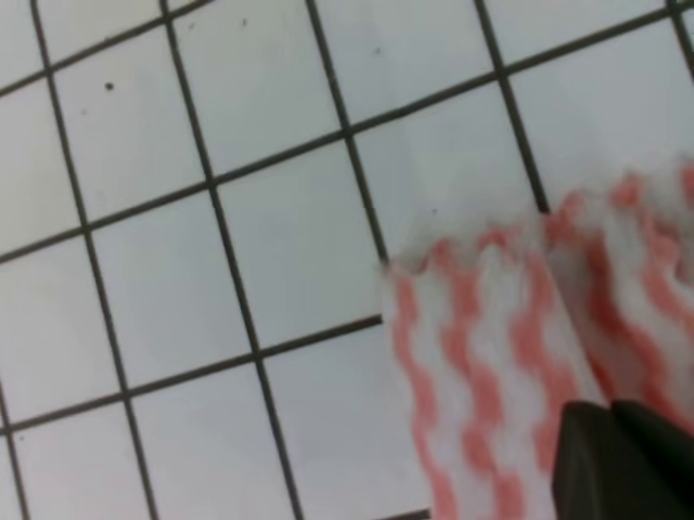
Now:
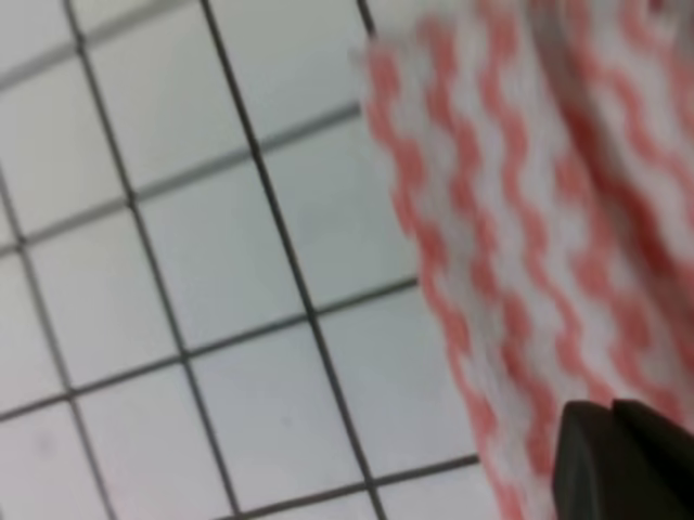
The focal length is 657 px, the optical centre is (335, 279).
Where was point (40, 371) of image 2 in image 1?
out of view
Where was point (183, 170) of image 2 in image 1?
[194, 367]
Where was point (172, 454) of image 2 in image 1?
out of view
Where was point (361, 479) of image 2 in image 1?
out of view
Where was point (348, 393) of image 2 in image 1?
out of view
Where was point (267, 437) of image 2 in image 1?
out of view
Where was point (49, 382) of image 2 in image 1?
out of view
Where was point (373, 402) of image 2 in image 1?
out of view
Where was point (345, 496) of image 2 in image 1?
out of view
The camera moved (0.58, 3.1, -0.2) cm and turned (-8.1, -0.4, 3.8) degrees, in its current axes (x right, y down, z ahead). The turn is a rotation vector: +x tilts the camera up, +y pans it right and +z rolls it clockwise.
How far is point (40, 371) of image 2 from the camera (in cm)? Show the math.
Same point in image 1: out of view, so can't triangulate
Estimated depth: about 20.1 cm
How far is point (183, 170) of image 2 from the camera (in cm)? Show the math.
Same point in image 1: (194, 367)
Lens distortion: small
With the camera's turn undone = (194, 367) rotated by (8.1, 0.4, -3.8) degrees = (203, 282)
Disparity in y = 282 - 170 = 112 px
Pixels from centre = 282 - 279 = 3 px
Depth = (focal length * move down - pixels from centre * move ahead) / disparity = (657 * 3.1 - 3 * (-0.2)) / 112 = (2036.7 - (-0.6)) / 112 = 2037.3 / 112 = 18.2 cm
